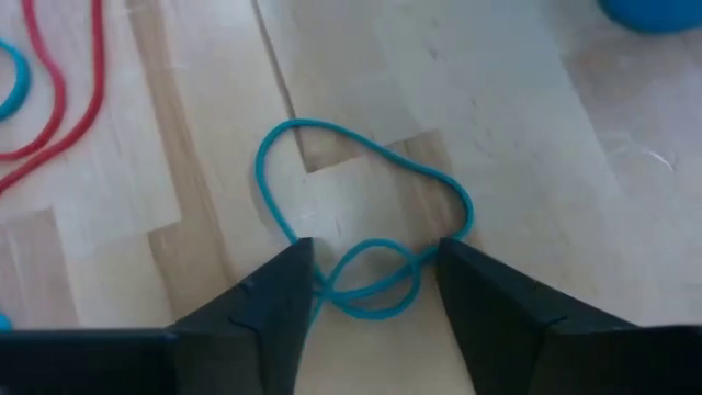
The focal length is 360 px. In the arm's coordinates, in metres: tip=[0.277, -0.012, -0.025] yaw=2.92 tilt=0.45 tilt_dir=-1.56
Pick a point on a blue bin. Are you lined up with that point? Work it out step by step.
Blue bin: at (666, 18)
Where the gripper would land: (384, 256)
Gap right in the image ≈ 0.076 m
Gap up in the image ≈ 0.065 m
Image right, in the arm's axes = (cos(yaw), sin(yaw)) = (cos(2.92), sin(2.92)) = (-0.976, 0.220)
Image up, in the arm's axes = (-sin(yaw), cos(yaw)) = (-0.220, -0.976)
Move = gap right × image right + gap up × image up = 0.076 × (-0.976, 0.220) + 0.065 × (-0.220, -0.976) = (-0.088, -0.047) m
Target = tip + move = (0.277, -0.012) + (-0.088, -0.047) = (0.189, -0.059) m
Length of the move = √((-0.088)² + (-0.047)²) = 0.100 m
Lined up (within 0.02 m)? 0.100 ≥ 0.02, so no
